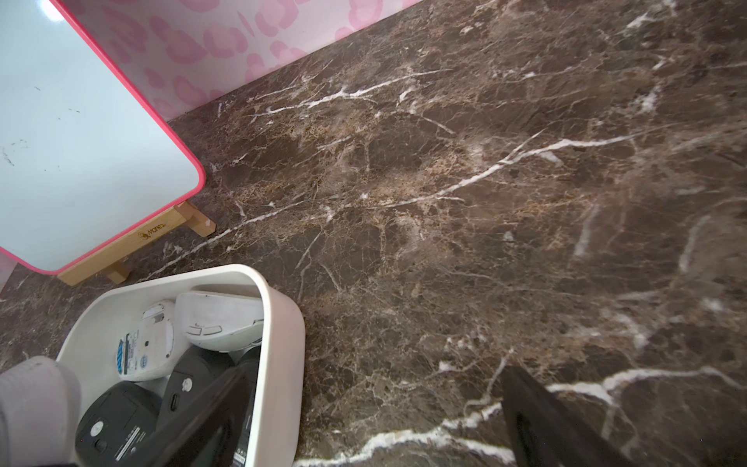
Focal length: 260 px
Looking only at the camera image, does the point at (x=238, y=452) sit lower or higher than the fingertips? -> Lower
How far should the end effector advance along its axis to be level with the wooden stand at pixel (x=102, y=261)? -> ~8.1 inches
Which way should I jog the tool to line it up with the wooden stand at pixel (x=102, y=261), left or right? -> Left
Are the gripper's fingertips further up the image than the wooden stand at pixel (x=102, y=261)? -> No
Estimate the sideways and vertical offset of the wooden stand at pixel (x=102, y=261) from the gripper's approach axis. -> Left: 13.0 inches, down: 3.3 inches
